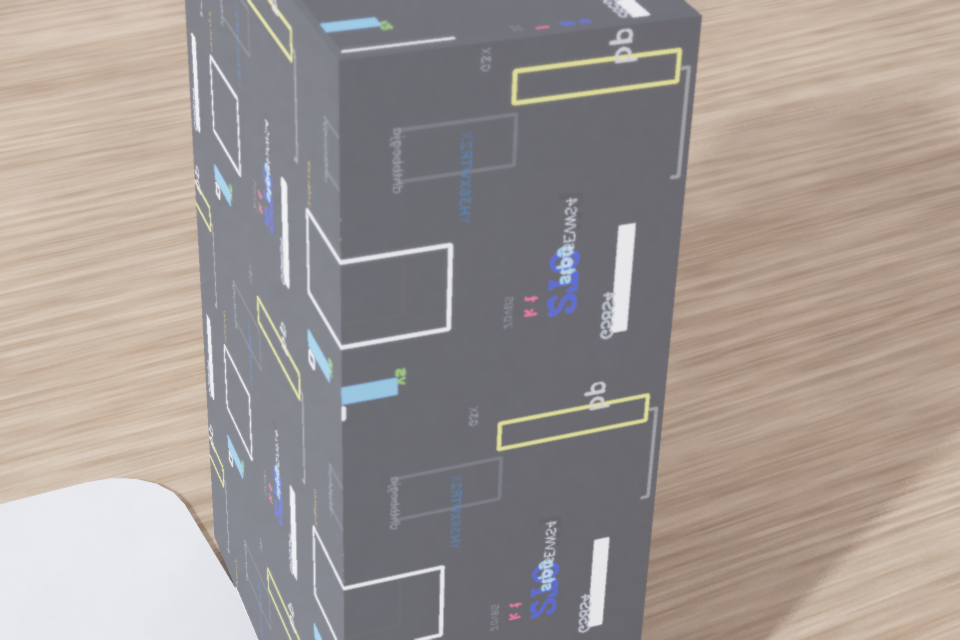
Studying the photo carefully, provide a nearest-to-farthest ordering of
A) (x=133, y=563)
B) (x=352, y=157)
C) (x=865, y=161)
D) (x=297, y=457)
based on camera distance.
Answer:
1. (x=352, y=157)
2. (x=297, y=457)
3. (x=133, y=563)
4. (x=865, y=161)

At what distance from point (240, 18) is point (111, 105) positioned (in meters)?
0.314

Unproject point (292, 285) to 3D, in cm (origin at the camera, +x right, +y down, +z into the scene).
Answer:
(-3.1, -0.6, 30.8)

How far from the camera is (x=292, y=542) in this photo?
0.342 meters

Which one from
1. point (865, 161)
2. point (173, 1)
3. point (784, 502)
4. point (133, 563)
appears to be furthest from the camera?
point (173, 1)

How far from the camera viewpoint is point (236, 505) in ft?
1.273

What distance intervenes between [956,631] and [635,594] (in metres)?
0.103

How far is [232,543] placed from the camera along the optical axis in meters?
0.400

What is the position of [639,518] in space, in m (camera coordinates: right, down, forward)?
(0.028, 0.034, 0.326)

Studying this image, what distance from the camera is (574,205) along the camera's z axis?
0.943 feet

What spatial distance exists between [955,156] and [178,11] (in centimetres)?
28.2

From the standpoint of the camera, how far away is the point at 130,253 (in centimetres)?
53.2

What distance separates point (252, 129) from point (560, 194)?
61mm

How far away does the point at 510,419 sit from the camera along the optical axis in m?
0.304

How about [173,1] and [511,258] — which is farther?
[173,1]

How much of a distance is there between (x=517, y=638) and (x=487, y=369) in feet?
0.192

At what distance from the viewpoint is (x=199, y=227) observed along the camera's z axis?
0.376 meters

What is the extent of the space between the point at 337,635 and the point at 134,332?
0.643ft

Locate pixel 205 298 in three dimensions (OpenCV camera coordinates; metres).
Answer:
(-0.056, -0.004, 0.383)

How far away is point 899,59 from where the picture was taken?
2.190 ft

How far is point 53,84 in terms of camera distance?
628mm

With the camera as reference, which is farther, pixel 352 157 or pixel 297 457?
pixel 297 457

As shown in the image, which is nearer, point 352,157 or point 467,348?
point 352,157
